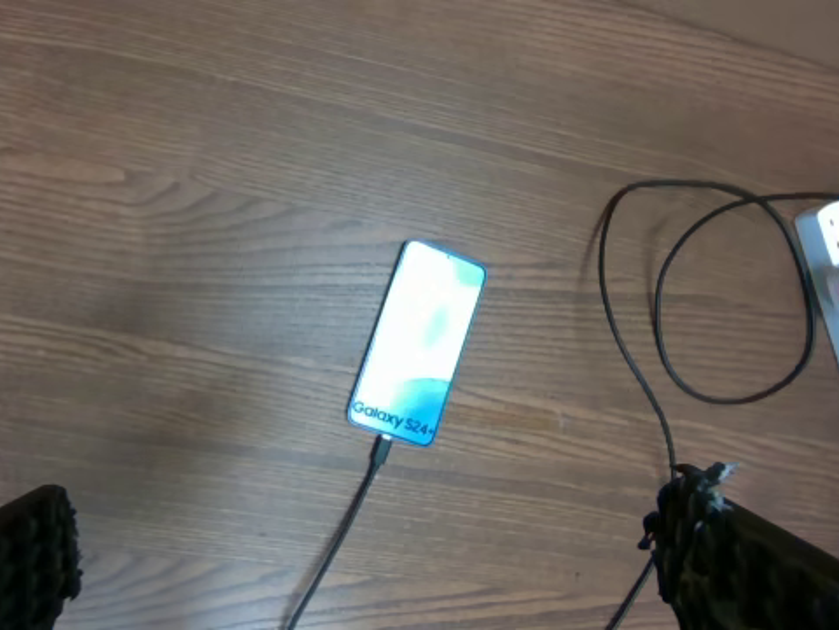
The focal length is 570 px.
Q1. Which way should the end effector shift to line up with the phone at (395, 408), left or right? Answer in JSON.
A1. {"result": "right"}

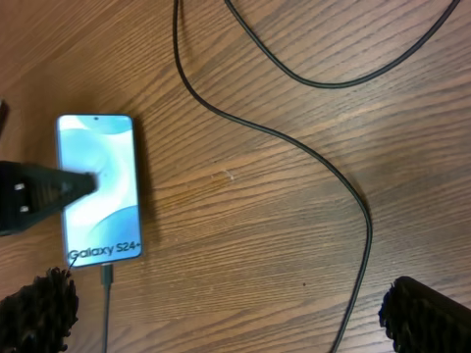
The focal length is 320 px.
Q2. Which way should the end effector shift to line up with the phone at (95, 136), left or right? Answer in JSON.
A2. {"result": "left"}

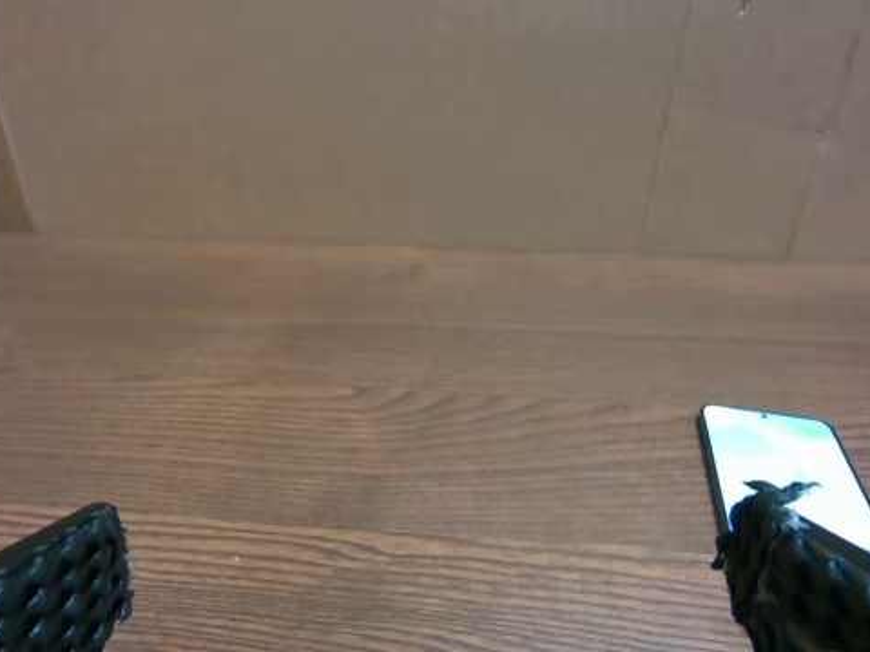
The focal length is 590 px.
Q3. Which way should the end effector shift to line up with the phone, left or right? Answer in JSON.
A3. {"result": "right"}

